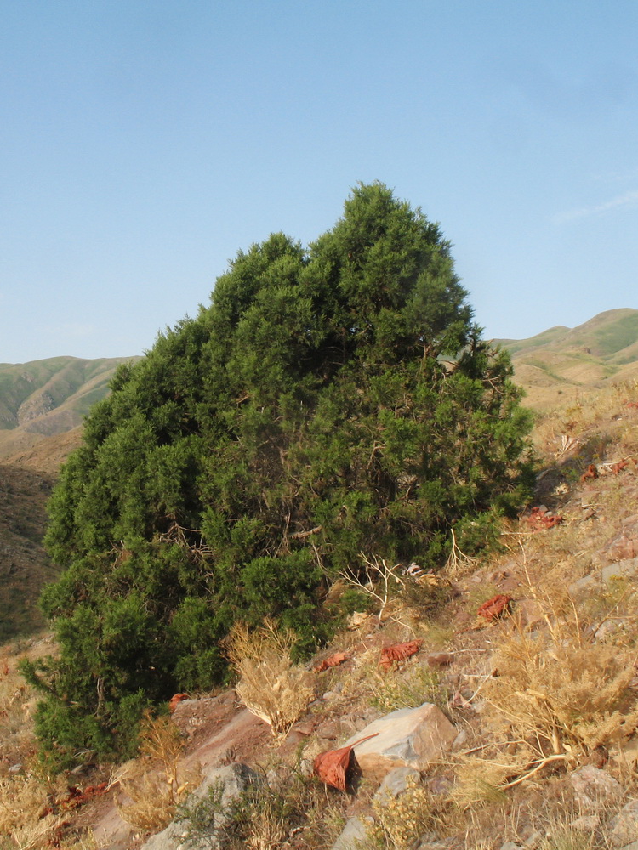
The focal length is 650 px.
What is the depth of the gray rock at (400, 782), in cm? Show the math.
Edge pixels: (373, 798), (419, 771)
True span: about 31.7 cm
Span in pixels = sqrt((419 - 373)^2 + (798 - 771)^2) = 53 px
Distance from the camera = focal length * true span / span in pixels = 650 * 31.7 / 53 = 388.8 cm
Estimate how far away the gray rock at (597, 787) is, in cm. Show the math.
Edge pixels: (573, 787), (622, 787)
True span: about 24.7 cm
Span in pixels = 622 - 573 = 49 px
Distance from the camera = focal length * true span / span in pixels = 650 * 24.7 / 49 = 327.7 cm
